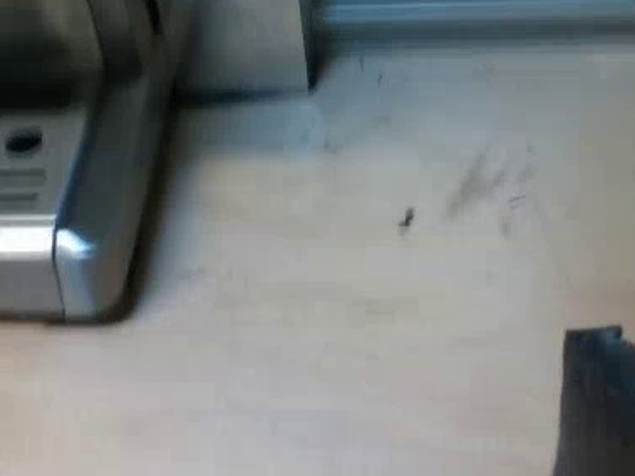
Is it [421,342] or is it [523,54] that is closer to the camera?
[421,342]

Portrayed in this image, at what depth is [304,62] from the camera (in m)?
0.568

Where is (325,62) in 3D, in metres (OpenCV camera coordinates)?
(0.005, -0.103, 0.601)

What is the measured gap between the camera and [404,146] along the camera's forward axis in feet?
1.806

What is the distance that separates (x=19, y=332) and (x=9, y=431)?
0.054 metres

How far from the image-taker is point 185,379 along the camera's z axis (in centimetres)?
46.4

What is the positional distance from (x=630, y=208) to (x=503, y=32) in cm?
13.9

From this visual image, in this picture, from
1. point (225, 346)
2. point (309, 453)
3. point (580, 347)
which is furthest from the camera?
point (225, 346)

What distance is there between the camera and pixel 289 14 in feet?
1.781

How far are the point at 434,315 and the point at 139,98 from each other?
0.185 metres

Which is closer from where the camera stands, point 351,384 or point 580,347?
point 580,347

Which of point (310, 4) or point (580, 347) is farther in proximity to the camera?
point (310, 4)

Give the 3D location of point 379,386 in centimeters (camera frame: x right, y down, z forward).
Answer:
(2.7, 6.5, 45.5)

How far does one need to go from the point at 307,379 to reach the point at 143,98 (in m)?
0.171

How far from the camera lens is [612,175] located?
0.525 metres

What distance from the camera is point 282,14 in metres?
0.543

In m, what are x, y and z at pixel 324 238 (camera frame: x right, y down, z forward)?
(0.003, 0.000, 0.513)

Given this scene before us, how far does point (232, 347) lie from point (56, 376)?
0.271ft

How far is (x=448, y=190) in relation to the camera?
528mm

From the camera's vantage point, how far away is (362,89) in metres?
0.582

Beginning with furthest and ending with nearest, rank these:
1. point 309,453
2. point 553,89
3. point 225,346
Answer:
point 553,89
point 225,346
point 309,453

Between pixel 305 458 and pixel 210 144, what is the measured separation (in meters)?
0.201

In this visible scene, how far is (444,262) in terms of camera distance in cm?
49.7
